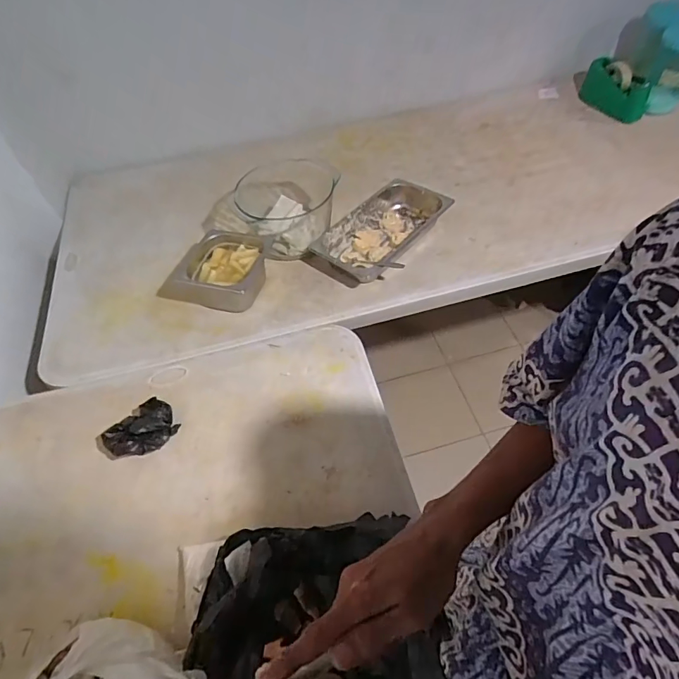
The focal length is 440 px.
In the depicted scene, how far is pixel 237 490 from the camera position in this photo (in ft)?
2.378

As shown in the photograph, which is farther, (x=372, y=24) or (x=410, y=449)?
(x=410, y=449)

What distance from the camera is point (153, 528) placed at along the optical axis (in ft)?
2.296

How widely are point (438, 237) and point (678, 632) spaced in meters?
0.866

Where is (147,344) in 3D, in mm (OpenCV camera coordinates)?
(-387, 9, 893)

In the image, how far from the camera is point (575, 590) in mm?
284

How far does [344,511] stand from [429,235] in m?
0.624

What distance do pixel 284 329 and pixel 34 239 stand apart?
672 mm

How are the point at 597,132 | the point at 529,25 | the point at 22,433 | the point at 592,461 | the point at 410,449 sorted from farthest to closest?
1. the point at 410,449
2. the point at 597,132
3. the point at 529,25
4. the point at 22,433
5. the point at 592,461

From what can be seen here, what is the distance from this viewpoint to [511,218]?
1.007 m

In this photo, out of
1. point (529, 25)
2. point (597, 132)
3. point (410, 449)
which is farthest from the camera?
point (410, 449)

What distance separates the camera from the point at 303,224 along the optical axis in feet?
3.255

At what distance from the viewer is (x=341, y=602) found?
0.338 meters

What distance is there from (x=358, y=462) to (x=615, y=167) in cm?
92.7

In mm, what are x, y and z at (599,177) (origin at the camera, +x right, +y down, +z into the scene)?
(611, -379, 1039)

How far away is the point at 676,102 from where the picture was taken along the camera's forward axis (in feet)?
3.581

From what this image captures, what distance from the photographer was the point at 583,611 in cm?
27.4

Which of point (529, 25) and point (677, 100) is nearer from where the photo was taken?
point (529, 25)

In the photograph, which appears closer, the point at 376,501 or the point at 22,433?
the point at 376,501

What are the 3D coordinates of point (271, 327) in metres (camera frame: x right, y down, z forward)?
(-0.135, -0.023, 0.882)

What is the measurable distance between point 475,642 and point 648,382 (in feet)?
1.133

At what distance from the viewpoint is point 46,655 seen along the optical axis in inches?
23.79

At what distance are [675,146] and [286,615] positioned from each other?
50.18 inches
